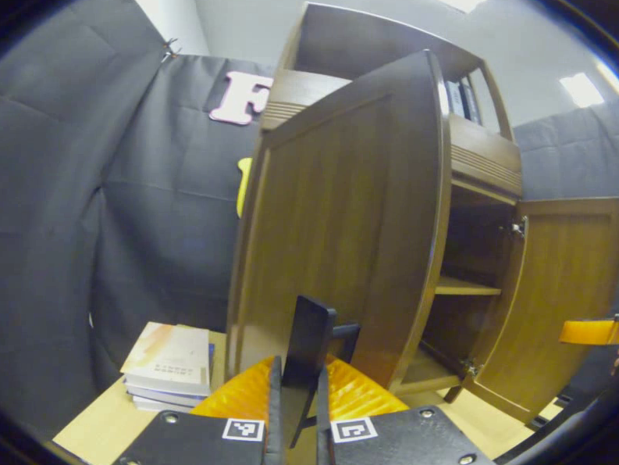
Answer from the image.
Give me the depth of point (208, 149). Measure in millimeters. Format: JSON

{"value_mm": 196}

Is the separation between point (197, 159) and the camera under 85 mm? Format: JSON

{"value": false}

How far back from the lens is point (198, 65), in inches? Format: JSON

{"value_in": 7.4}

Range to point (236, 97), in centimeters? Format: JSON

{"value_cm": 19.5}

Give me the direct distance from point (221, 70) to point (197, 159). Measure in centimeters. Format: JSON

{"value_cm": 11.5}

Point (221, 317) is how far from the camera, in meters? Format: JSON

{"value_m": 0.203}

